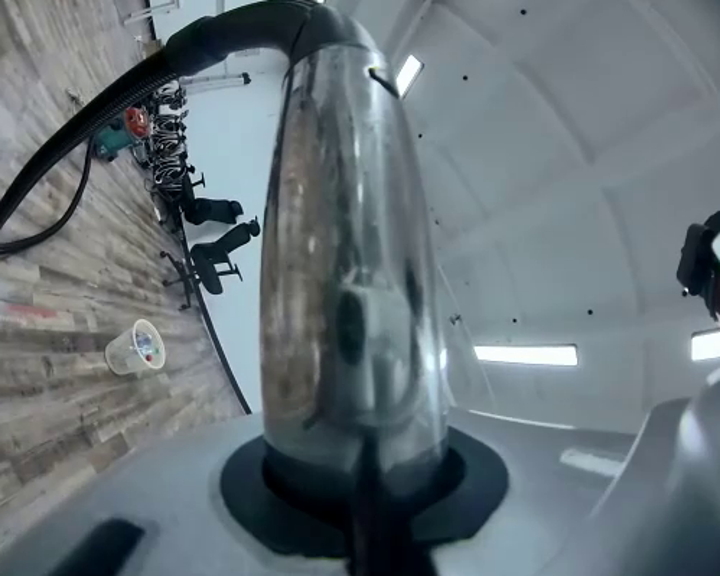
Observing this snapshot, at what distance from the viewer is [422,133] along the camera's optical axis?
9.263ft

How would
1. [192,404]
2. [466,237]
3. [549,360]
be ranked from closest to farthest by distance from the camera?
1. [192,404]
2. [549,360]
3. [466,237]

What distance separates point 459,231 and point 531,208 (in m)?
1.136

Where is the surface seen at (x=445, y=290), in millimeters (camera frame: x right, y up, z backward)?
(1359, -43, -3378)

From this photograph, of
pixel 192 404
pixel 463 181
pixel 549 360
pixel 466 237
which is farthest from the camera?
pixel 466 237

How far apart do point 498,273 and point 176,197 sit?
4.607 m

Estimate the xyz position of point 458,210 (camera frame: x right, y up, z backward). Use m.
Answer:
(1.452, 1.154, -3.004)

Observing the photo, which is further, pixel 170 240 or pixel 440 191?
pixel 440 191

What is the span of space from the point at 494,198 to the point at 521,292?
1.289 metres

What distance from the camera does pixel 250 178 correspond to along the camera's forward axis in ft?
10.312

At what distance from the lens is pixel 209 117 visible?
9.850ft

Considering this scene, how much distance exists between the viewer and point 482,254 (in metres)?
2.939

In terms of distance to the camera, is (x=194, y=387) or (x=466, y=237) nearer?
(x=194, y=387)

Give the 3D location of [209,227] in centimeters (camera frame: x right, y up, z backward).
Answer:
(-223.7, 92.1, -281.6)

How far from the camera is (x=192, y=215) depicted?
240.4cm

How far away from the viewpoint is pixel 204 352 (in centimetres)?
212.0

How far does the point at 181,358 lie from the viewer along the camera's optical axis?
5.049 feet

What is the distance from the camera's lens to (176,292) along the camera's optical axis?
196.9 centimetres

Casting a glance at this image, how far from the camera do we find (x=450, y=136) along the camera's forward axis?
8.237 ft

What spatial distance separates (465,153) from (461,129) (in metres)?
0.328

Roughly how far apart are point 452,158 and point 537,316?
7.979ft

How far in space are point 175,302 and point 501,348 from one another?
11.532 feet
